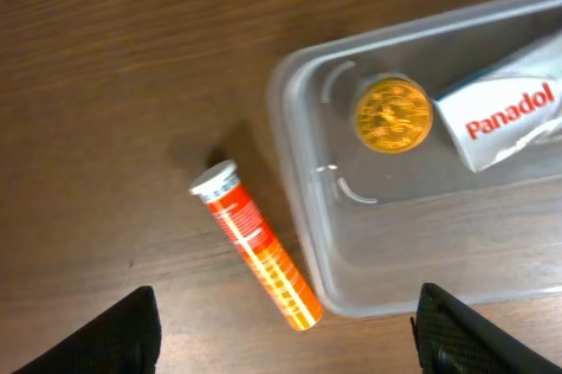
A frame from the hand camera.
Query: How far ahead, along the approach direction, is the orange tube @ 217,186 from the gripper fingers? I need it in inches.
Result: 6.0 inches.
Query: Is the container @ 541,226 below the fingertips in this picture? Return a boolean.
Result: False.
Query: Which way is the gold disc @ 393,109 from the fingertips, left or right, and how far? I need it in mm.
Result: 56 millimeters to the right.
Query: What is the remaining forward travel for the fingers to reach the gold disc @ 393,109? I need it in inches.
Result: 5.0 inches.
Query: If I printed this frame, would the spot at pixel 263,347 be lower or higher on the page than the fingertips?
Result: Lower.
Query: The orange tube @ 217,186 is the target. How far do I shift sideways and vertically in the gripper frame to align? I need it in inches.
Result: 1.9 inches to the left / 1.9 inches down.
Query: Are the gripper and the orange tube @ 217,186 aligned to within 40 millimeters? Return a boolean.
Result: False
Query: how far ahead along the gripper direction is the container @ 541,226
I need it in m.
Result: 0.158 meters.
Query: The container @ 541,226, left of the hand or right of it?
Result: Right.
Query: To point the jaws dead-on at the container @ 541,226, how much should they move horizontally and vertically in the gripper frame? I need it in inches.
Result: 7.1 inches to the right / 3.3 inches down.
